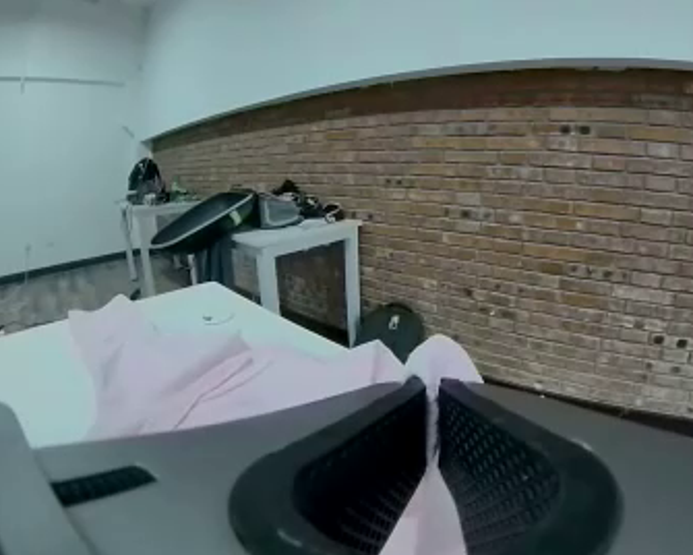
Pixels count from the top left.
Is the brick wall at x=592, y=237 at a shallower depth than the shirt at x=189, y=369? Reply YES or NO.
NO
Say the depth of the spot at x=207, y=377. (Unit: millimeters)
386 mm
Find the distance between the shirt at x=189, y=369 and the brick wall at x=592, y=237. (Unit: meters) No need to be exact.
1.21 m
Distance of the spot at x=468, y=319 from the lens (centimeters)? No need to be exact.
134 cm
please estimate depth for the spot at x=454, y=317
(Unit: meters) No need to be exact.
1.38 m
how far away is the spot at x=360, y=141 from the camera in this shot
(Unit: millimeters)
1477 mm
